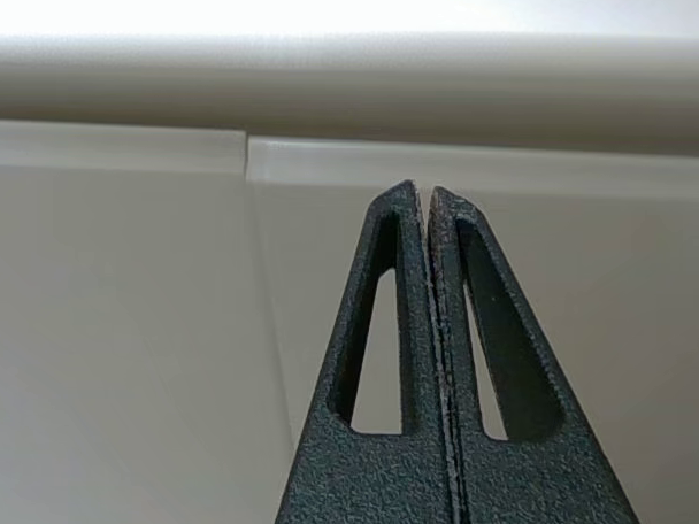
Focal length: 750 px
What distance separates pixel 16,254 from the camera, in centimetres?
34.9 centimetres.
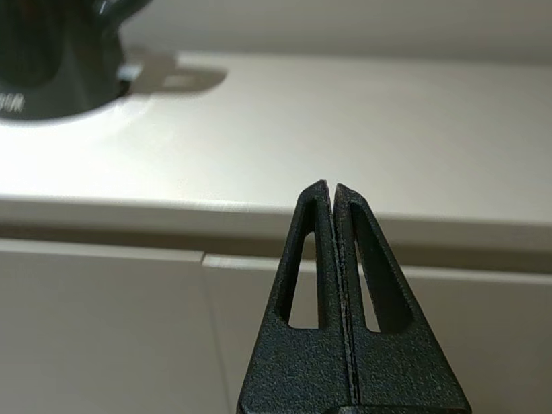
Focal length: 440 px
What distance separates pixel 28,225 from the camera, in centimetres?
30.7 centimetres.
